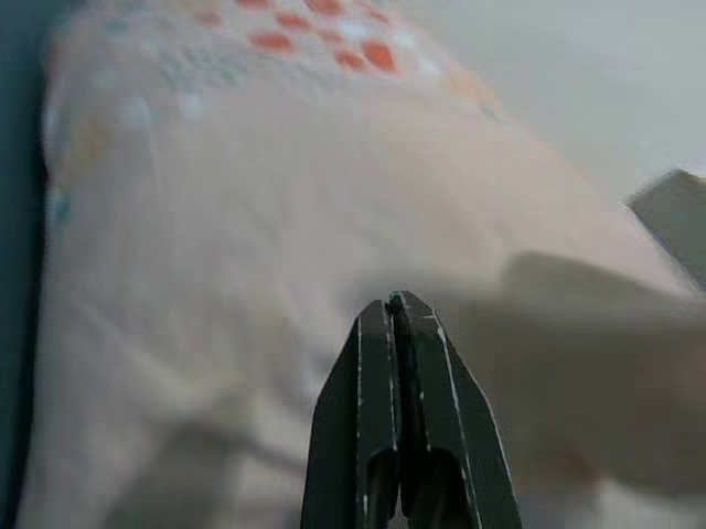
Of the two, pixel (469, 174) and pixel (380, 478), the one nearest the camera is pixel (380, 478).
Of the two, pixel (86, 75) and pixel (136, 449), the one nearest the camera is pixel (136, 449).
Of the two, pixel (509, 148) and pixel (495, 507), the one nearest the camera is pixel (495, 507).
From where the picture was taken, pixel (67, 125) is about 31.0 centimeters away.
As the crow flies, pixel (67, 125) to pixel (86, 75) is 4.6 centimeters.
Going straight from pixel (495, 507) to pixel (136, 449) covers 14.1 centimeters.
